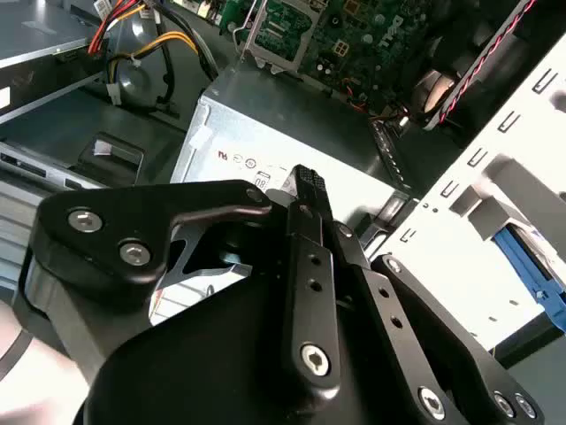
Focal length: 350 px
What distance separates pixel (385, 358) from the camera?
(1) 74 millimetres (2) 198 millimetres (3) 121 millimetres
1
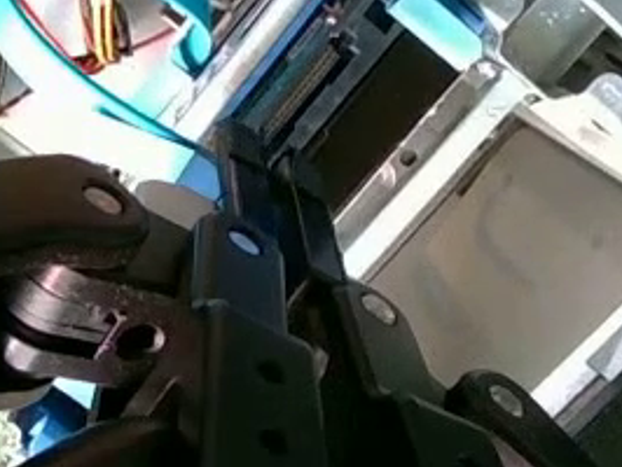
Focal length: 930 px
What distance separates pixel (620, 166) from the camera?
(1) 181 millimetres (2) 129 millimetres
1
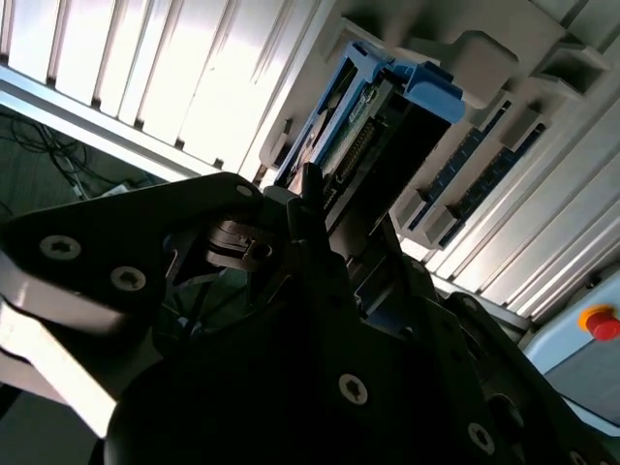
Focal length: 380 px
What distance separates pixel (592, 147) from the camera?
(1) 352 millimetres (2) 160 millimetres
1
